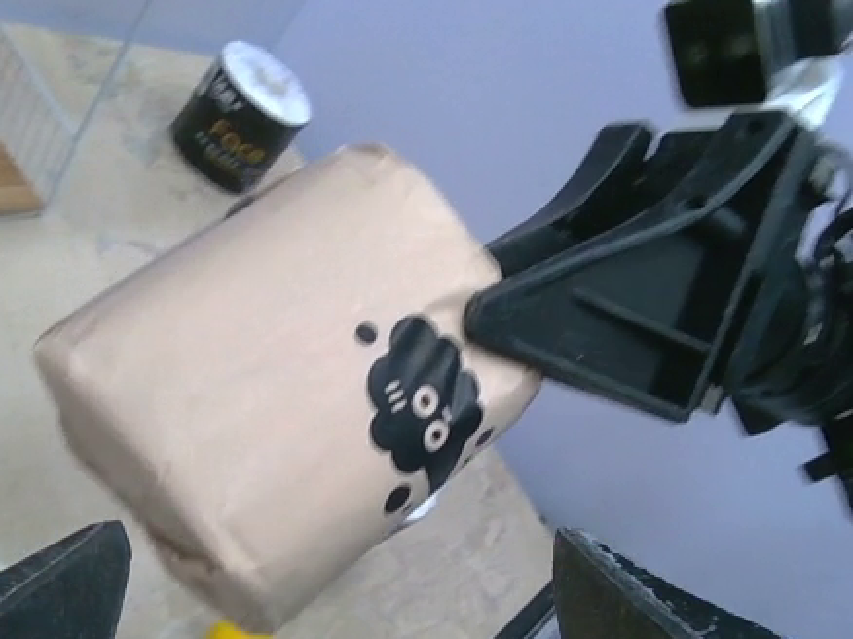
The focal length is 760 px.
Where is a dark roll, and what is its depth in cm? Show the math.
Position in the image: (240, 119)
Edges: (199, 170), (281, 64)
Size in pixels = √((281 − 199)² + (170 − 64)²) = 134 px
Physical size ≈ 13.3 cm
Distance = focal length × physical size ÷ size in pixels = 760 × 13.3 ÷ 134 = 75.4 cm
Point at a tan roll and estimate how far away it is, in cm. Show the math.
Position in the image: (291, 384)
Edges: (126, 509), (469, 233)
Size in pixels = √((469 − 126)² + (509 − 233)²) = 440 px
Physical size ≈ 12.1 cm
Distance = focal length × physical size ÷ size in pixels = 760 × 12.1 ÷ 440 = 20.9 cm
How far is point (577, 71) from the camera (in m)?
0.75
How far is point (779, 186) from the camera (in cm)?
23.1
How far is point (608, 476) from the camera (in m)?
0.82
